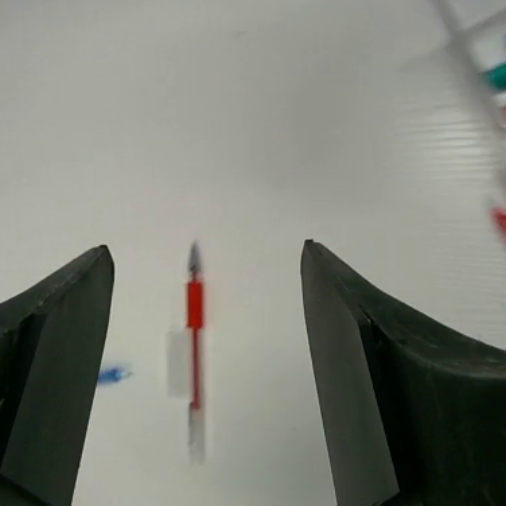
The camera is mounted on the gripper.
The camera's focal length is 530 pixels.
Query: I'm aiming for the red pen @ (197, 276): left or right from here? Return JSON.
Result: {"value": "left"}
Query: how far ahead along the gripper direction is the red pen @ (197, 276)
[m] Return JSON.
Result: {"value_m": 0.100}
